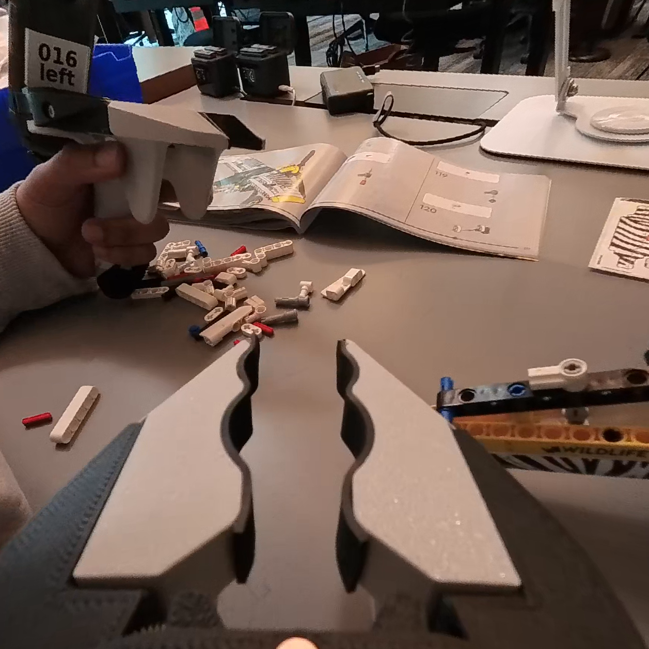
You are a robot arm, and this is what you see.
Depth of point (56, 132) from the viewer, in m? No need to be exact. 0.25 m
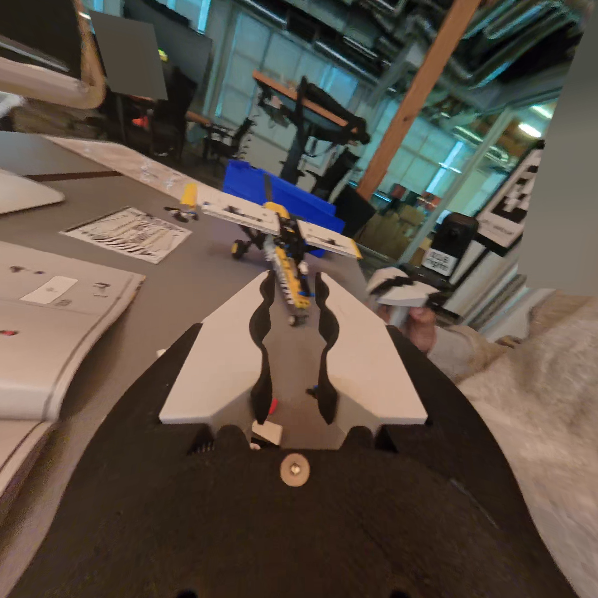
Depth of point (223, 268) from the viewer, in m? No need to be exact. 0.38 m
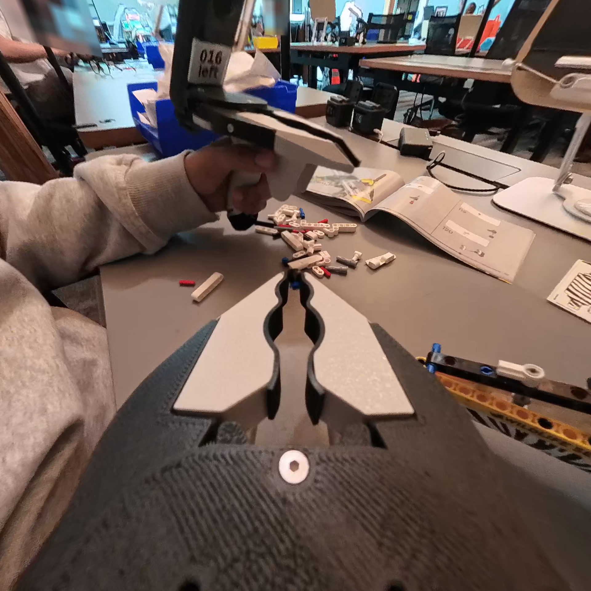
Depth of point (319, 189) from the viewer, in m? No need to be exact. 0.38 m
